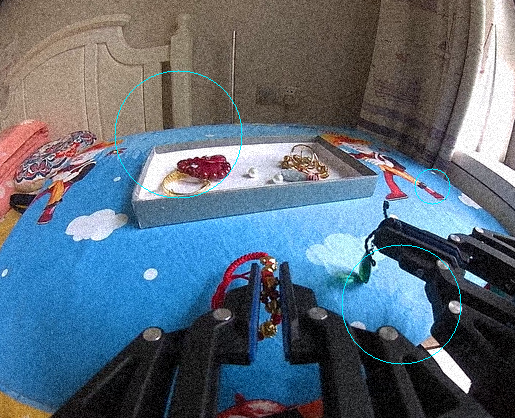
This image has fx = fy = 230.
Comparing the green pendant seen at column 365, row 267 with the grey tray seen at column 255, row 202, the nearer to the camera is the green pendant.
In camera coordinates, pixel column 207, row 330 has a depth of 6.9 cm.
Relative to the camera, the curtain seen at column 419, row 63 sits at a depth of 46.3 cm.
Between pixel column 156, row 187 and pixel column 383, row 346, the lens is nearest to pixel column 383, row 346.
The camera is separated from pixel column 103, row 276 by 16.0 cm.
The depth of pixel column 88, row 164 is 35.6 cm.
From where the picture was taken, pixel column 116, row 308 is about 13.7 cm away.
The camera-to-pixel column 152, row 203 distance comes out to 20.2 cm.
